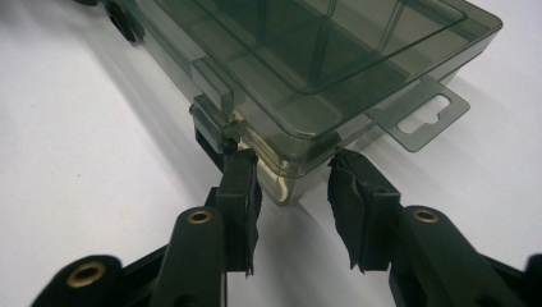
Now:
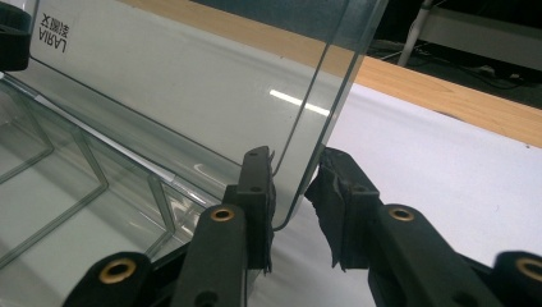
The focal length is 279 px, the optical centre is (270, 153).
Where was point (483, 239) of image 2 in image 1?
out of view
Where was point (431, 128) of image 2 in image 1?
out of view
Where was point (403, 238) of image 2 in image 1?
on the gripper
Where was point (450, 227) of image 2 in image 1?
out of view
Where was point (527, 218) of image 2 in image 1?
out of view
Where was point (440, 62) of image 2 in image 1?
out of view
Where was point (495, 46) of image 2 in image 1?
out of view
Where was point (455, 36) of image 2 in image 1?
out of view
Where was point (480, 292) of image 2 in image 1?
on the gripper
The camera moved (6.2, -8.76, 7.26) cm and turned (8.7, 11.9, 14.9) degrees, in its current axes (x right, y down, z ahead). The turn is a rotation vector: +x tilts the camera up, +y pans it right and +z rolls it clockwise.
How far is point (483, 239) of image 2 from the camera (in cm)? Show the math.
Match in image 1: out of view, so can't triangulate
Depth ≈ 14.1 cm
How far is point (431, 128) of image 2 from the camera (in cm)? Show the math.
Match in image 1: out of view, so can't triangulate
Depth ≈ 20.0 cm
